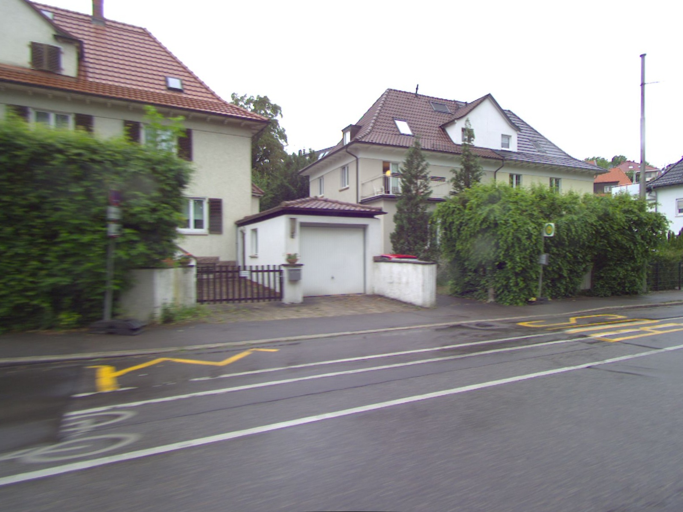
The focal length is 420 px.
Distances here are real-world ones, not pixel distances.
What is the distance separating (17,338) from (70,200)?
247cm

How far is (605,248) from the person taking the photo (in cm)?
1580

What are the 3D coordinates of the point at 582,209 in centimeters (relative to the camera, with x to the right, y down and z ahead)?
(845, -156, 1451)

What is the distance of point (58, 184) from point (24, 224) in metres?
0.85

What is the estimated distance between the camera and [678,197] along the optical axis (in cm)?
3368

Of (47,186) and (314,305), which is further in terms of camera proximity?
(314,305)

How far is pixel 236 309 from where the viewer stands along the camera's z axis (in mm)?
10777

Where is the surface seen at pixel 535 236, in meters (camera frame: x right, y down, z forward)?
(6.21, -0.61, 13.32)

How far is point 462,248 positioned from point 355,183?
9479mm

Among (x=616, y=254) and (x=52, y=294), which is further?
(x=616, y=254)

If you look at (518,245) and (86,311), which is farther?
(518,245)

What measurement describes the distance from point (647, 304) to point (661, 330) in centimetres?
626

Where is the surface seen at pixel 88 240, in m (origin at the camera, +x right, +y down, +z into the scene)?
(-4.60, -0.27, 7.79)

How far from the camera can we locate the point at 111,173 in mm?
7767

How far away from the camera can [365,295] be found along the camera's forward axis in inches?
544

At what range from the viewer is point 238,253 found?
755 inches

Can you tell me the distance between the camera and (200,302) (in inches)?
473

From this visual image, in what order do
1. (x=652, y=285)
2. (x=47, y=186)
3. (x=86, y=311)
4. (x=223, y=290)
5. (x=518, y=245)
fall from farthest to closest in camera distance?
(x=652, y=285) → (x=223, y=290) → (x=518, y=245) → (x=86, y=311) → (x=47, y=186)

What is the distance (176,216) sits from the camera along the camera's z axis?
8.71 metres

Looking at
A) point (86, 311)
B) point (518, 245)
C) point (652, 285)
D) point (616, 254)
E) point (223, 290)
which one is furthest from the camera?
point (652, 285)

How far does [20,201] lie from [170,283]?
135 inches

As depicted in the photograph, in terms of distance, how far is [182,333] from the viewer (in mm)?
7919

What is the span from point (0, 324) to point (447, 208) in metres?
12.3
